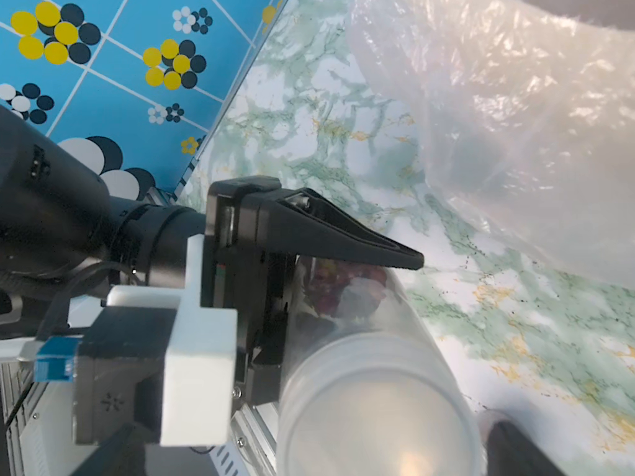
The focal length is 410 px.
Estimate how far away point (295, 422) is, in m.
0.102
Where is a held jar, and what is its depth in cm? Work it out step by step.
Pixel: (378, 427)
Edges: (279, 402), (475, 421)
Size in pixels = √((475 − 279)² + (421 − 402)²) = 197 px
Physical size ≈ 4.8 cm
Distance from the camera = focal length × physical size ÷ size in pixels = 410 × 4.8 ÷ 197 = 10.0 cm
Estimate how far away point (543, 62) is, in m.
0.121
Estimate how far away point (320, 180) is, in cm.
49.2
